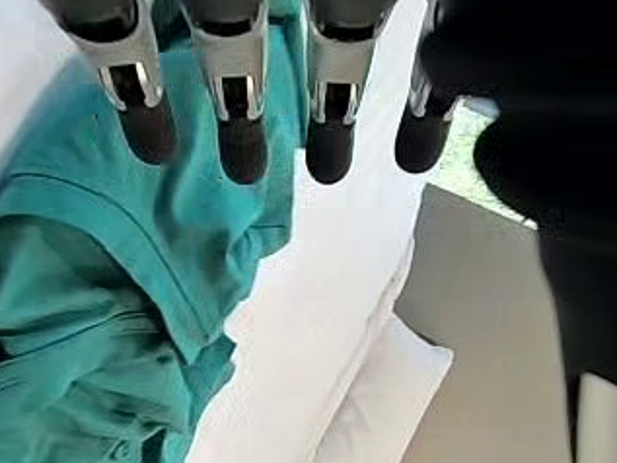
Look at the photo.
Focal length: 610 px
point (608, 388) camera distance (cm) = 7.0
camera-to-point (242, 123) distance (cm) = 17.5
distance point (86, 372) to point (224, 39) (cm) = 19.4
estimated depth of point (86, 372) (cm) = 27.9
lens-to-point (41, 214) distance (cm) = 23.4
